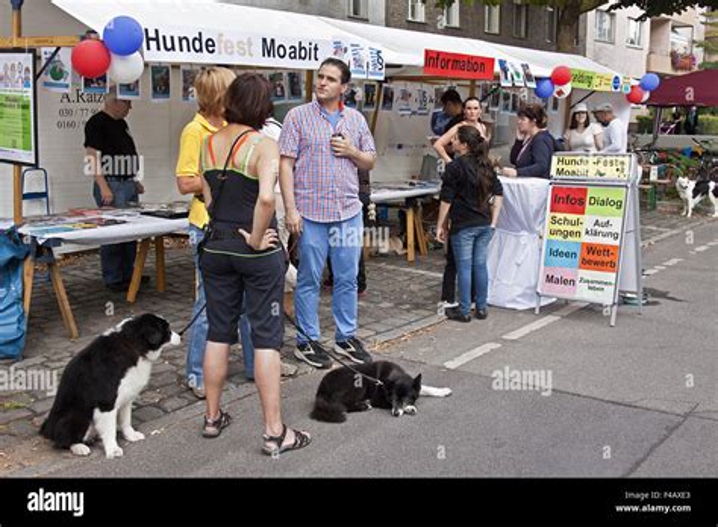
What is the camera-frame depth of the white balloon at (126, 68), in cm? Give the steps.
Opposite edges: (108, 68), (144, 68)
Physical size parallel to the image plane ≈ 25.2 cm
Size in the image = 144 − 108 = 36 px
Focal length ≈ 830 px
Depth = focal length × physical size / size in the image = 830 × 25.2 / 36 = 581.0 cm
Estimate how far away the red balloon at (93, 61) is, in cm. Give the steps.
Opposite edges: (71, 58), (111, 58)
Physical size parallel to the image plane ≈ 26.9 cm
Size in the image = 111 − 71 = 40 px
Depth = focal length × physical size / size in the image = 830 × 26.9 / 40 = 558.2 cm
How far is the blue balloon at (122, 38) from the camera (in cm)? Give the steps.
Opposite edges: (102, 35), (144, 35)
Physical size parallel to the image plane ≈ 29.2 cm
Size in the image = 144 − 102 = 42 px
Depth = focal length × physical size / size in the image = 830 × 29.2 / 42 = 577.0 cm
